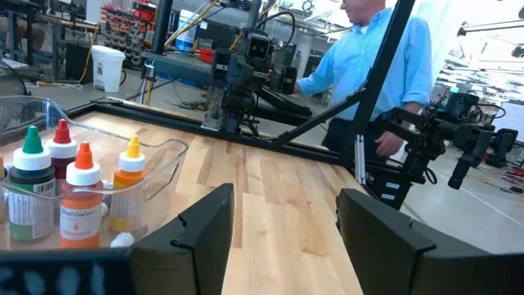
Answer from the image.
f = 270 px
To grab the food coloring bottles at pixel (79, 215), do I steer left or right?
left
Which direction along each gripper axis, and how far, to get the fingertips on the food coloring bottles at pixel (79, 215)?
19.5 centimetres to the left, then 9.5 centimetres down, then 12.7 centimetres forward
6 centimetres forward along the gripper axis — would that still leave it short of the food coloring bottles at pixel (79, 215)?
yes
